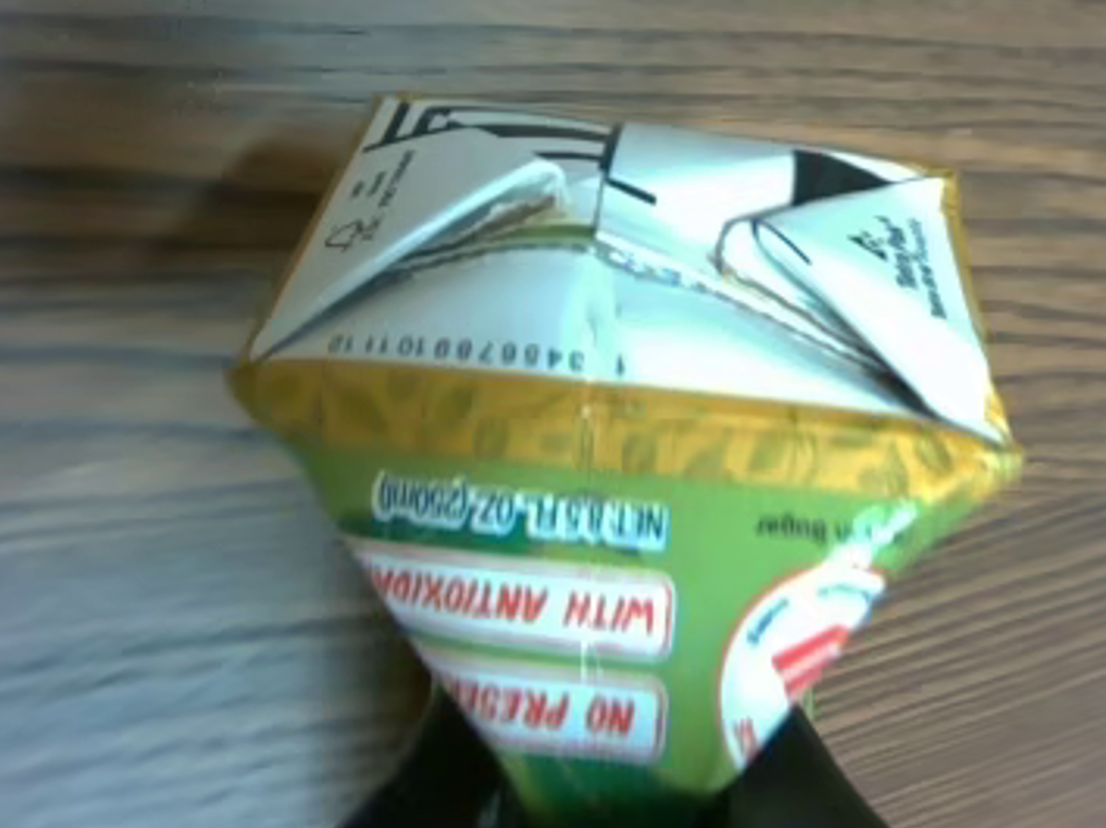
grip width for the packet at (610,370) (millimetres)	54
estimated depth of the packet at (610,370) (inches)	2.5
